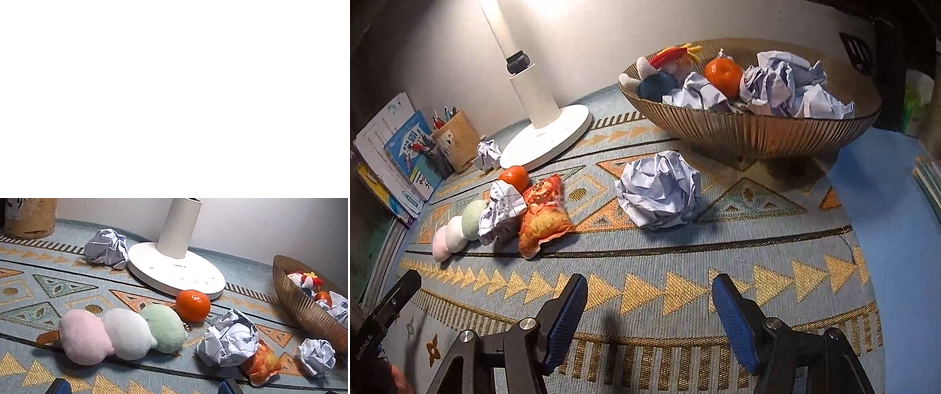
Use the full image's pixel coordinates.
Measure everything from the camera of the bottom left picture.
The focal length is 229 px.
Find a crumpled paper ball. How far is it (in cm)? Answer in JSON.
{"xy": [229, 343], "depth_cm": 18.9}
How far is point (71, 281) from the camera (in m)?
0.27
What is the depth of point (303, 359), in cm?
23.5
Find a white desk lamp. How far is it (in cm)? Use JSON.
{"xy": [177, 266], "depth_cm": 33.5}
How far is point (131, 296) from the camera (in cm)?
27.4
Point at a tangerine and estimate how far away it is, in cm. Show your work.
Location: (193, 305)
Endpoints: (174, 303), (210, 310)
Size in pixels = sqrt((210 - 174)^2 + (310 - 303)^2) = 37 px
True size: about 4.0 cm
Depth = focal length * true size / size in pixels = 229 * 4.0 / 37 = 24.8 cm
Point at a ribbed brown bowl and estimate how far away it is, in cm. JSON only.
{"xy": [308, 311], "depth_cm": 25.7}
